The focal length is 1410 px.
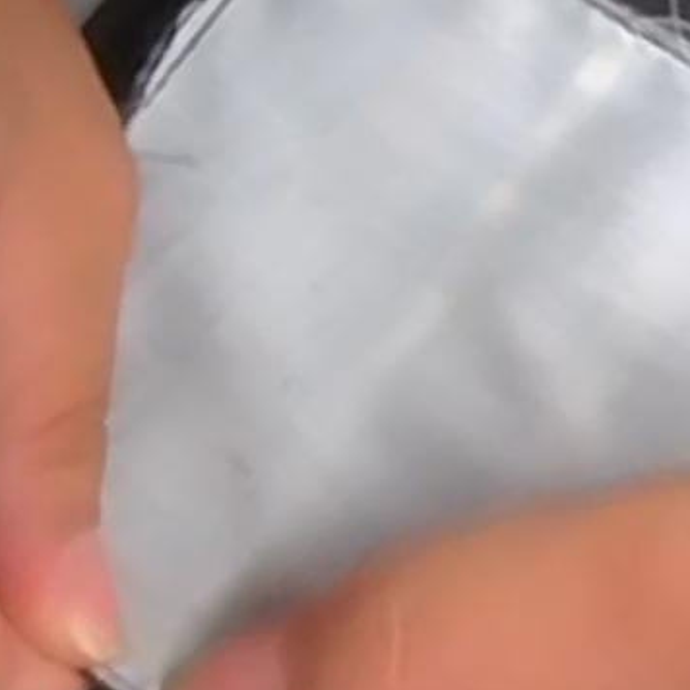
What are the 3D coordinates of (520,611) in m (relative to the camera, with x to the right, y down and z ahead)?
(0.021, 0.031, 0.178)

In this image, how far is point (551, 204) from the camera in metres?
0.233

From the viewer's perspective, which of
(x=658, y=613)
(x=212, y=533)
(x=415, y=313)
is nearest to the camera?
(x=658, y=613)

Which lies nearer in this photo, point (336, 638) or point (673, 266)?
point (336, 638)

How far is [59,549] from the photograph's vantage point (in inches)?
7.31

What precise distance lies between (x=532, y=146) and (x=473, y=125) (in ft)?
0.033

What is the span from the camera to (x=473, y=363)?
0.224m

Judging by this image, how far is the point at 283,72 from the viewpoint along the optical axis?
0.231m

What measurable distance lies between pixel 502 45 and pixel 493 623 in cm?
10.2

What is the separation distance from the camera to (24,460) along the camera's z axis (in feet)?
0.599

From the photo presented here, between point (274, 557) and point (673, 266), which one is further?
point (673, 266)

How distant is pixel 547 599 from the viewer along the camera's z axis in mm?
178

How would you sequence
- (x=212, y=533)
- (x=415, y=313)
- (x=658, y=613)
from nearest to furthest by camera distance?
(x=658, y=613) < (x=212, y=533) < (x=415, y=313)

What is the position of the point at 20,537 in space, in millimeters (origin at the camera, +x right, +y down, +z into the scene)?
(-42, 25, 182)

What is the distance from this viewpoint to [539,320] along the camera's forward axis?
0.747 ft

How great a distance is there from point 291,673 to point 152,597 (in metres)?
0.027

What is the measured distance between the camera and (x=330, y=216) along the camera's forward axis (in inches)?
9.02

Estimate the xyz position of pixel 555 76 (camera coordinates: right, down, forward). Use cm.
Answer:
(3.5, -4.5, 23.7)

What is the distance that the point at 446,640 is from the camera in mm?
178

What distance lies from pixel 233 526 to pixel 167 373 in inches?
0.96

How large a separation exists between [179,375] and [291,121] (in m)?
0.048

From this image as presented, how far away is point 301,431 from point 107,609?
41 mm

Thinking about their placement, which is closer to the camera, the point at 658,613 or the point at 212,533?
the point at 658,613
